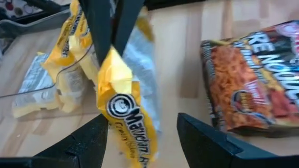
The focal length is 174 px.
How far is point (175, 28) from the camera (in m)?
0.297
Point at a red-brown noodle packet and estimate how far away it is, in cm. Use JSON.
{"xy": [257, 89], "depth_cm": 15.9}
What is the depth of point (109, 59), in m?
0.095
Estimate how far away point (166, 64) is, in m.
0.262
